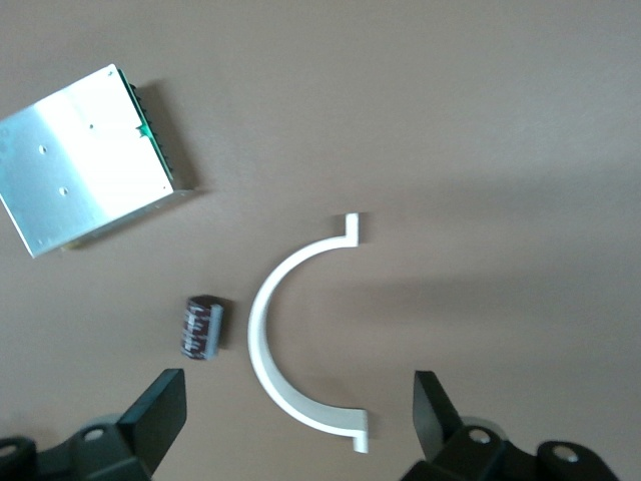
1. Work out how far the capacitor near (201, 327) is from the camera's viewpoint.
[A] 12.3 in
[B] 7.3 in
[A] 12.3 in
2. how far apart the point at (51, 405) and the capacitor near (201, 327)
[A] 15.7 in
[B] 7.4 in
[B] 7.4 in
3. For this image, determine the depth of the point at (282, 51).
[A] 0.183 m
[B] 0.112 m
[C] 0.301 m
[C] 0.301 m
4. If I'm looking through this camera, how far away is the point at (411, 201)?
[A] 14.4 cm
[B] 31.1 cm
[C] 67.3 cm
[B] 31.1 cm
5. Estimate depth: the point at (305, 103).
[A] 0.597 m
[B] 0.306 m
[B] 0.306 m
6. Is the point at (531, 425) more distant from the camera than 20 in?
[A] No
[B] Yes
[A] No
